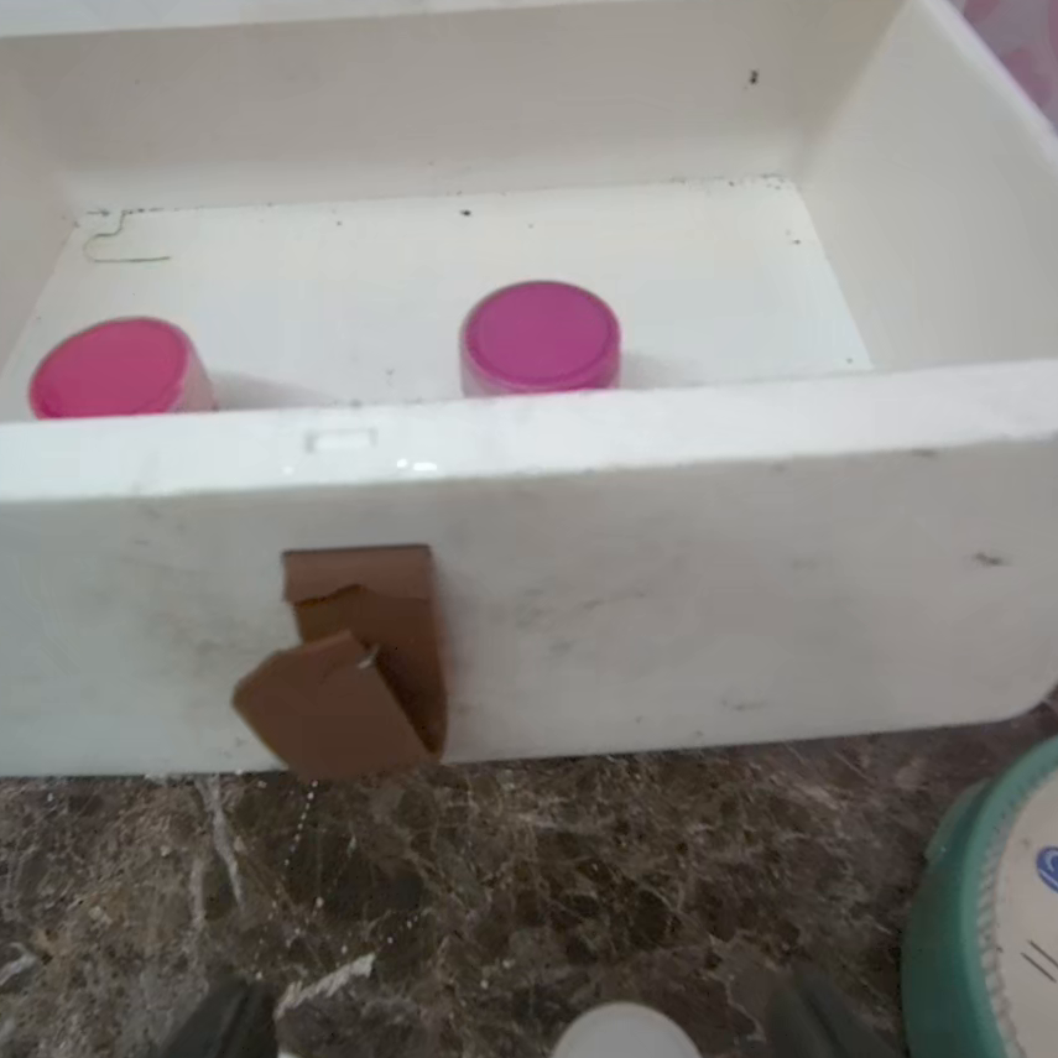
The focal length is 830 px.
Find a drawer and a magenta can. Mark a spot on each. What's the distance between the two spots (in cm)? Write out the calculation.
Drawer: at (932, 415), depth ≈ 10.8 cm
Magenta can: at (545, 333), depth ≈ 16.8 cm
Difference across the image ≈ 5.3 cm
Depth difference = 16.8 - 10.8 = 6.0 cm
Straight-line distance = √(difference across the image² + depth difference²) = √(5.3² + 6.0²) = 8.0 cm
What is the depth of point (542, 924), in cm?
21.2
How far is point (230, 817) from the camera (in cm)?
23.3
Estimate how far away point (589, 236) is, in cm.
24.6
